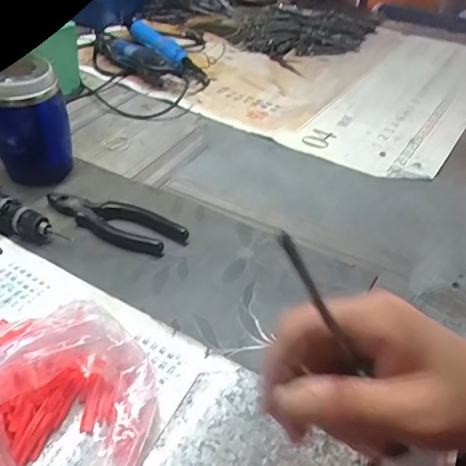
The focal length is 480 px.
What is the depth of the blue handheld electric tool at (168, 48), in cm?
85.3
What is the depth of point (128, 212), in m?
0.51
